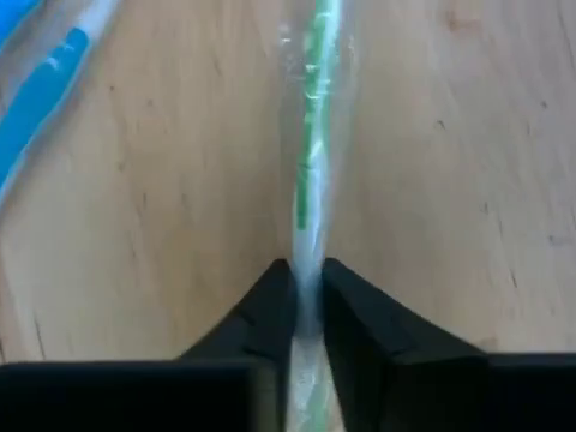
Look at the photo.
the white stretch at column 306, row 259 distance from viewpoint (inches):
4.1
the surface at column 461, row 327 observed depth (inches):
4.2
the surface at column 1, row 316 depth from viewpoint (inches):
4.4
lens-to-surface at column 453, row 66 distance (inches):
4.1
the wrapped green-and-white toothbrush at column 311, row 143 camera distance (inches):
4.2
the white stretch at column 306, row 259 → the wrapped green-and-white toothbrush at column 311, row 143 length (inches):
1.2
